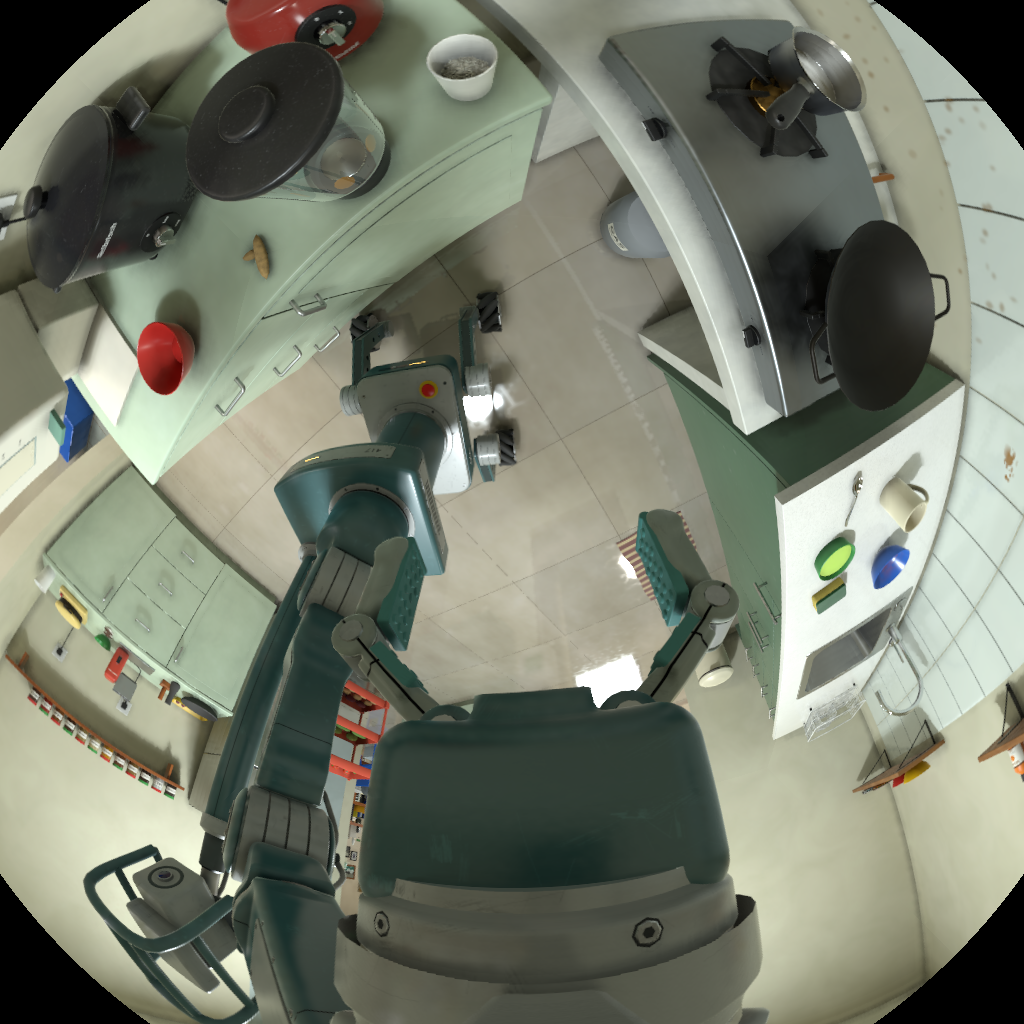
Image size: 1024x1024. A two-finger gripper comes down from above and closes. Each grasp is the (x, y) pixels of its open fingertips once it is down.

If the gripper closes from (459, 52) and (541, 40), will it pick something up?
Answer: No

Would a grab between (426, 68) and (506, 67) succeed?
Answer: Yes

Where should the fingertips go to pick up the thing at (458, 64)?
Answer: [[429, 89], [506, 75]]

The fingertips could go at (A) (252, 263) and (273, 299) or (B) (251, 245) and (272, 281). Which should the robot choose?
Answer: B

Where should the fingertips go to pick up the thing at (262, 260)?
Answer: [[253, 273], [272, 234]]

